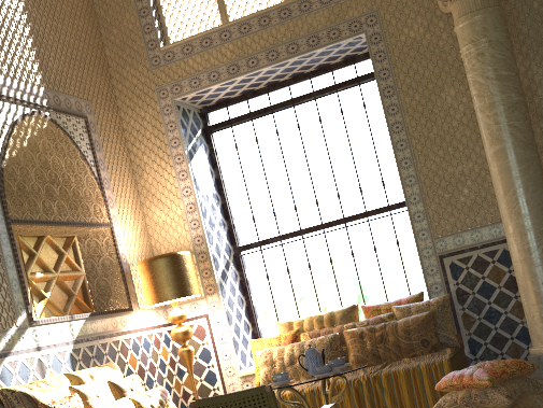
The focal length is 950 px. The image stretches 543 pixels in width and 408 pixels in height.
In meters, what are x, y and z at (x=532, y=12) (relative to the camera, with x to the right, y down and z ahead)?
(3.16, -2.30, 12.13)

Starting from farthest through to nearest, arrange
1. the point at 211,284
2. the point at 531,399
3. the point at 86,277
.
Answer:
the point at 211,284 > the point at 86,277 > the point at 531,399

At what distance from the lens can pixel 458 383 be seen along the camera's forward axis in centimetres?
995

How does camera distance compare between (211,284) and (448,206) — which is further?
(211,284)

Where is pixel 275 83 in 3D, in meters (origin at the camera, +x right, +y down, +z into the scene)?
(0.05, -1.73, 14.14)

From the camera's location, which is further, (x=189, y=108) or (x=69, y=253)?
(x=189, y=108)

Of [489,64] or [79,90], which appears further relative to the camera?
[79,90]

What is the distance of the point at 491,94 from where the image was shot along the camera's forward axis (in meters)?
11.3

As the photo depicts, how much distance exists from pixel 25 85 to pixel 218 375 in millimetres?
4715

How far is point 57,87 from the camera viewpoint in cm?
1232

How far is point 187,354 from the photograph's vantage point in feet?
40.8

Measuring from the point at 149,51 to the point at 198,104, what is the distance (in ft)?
3.53

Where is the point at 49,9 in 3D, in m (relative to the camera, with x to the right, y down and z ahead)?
(-2.91, -2.53, 12.73)

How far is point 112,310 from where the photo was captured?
11959 mm

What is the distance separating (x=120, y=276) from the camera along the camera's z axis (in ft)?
41.1

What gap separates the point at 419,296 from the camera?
40.3ft

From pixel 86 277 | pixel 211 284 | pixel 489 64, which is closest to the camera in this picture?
pixel 489 64

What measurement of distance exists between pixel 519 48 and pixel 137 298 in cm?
580

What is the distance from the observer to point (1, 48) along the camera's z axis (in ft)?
37.1

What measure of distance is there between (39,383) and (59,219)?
242cm

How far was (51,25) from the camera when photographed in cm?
1261

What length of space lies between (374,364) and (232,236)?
3454mm

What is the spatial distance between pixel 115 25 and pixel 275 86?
8.06 feet
